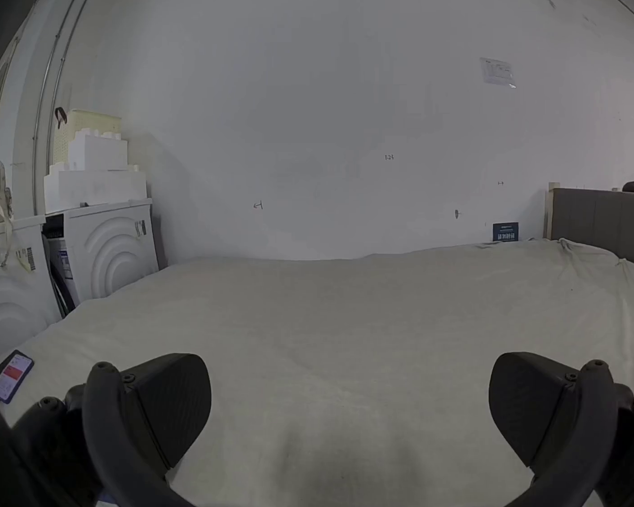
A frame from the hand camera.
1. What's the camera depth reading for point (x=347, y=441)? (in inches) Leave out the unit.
10.9
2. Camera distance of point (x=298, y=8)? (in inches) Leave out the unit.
36.2
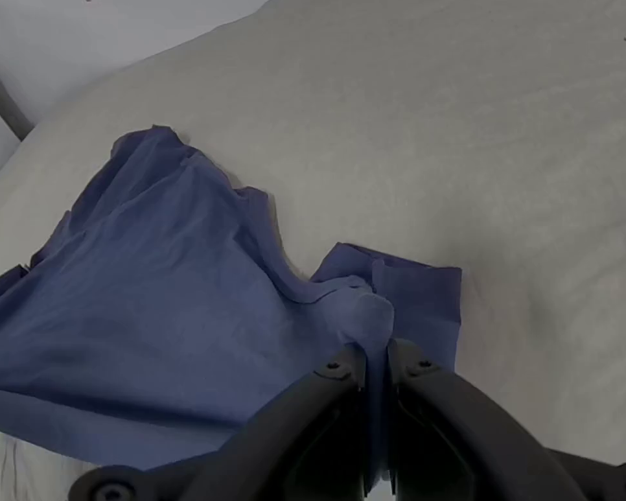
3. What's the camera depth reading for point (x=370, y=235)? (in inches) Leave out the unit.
11.4
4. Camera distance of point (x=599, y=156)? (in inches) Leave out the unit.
9.3
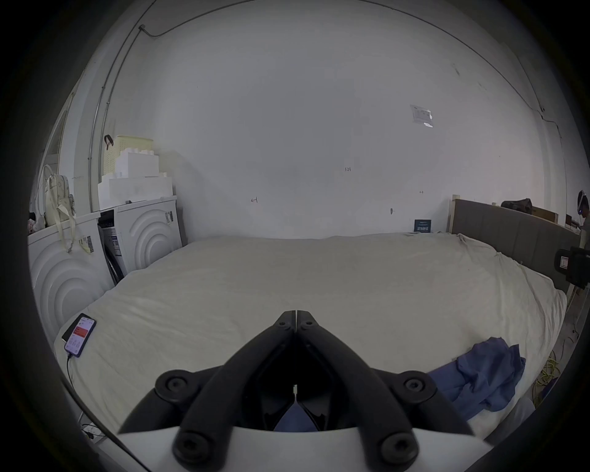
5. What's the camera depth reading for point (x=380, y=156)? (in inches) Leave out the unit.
40.7
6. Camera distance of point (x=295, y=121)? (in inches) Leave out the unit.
39.6
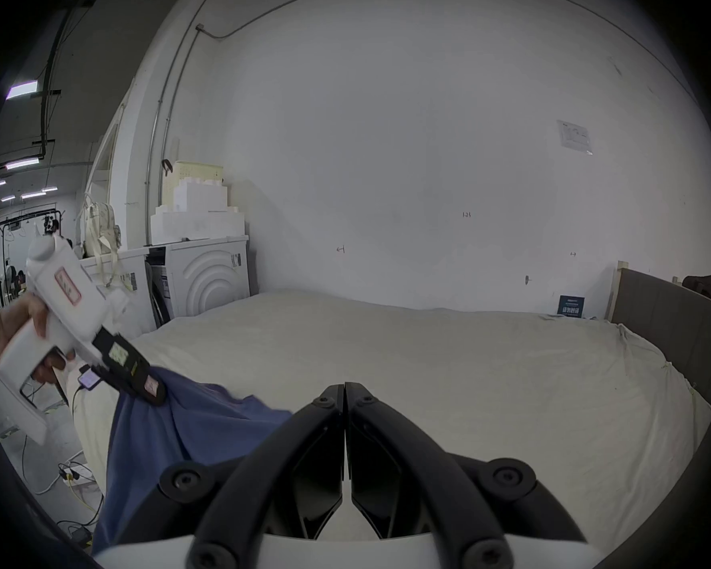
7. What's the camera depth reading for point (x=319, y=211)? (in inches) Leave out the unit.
47.8
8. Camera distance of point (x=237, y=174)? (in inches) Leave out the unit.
54.0
